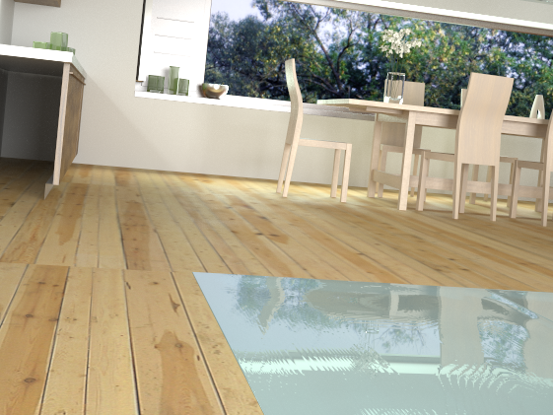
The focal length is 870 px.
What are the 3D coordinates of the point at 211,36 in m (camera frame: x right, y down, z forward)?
(-0.62, -1.64, 8.33)

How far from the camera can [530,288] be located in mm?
3409

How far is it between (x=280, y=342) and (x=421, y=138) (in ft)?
21.0

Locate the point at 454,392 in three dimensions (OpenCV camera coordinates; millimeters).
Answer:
(391, 405, 1930)

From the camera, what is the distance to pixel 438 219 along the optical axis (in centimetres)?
586

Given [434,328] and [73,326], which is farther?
[434,328]

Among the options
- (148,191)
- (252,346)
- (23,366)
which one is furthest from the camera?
(148,191)

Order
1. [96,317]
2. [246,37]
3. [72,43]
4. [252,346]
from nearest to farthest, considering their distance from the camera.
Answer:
1. [252,346]
2. [96,317]
3. [72,43]
4. [246,37]

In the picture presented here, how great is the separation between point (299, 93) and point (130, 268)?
3.55 m

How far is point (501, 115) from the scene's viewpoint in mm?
6083

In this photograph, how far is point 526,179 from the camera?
8.66 metres

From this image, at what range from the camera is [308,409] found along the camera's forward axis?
173 centimetres

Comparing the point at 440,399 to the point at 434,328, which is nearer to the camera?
the point at 440,399

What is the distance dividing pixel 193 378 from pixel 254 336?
41cm

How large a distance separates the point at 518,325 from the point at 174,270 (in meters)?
1.17

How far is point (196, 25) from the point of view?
822cm

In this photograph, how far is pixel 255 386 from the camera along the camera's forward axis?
1847 mm

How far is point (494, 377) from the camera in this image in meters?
2.09

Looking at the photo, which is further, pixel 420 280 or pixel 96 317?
pixel 420 280

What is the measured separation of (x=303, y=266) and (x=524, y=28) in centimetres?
637

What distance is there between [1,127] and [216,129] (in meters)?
1.85

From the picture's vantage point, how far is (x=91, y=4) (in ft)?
25.2

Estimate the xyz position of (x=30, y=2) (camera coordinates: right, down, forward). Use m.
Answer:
(-2.11, -1.76, 7.47)
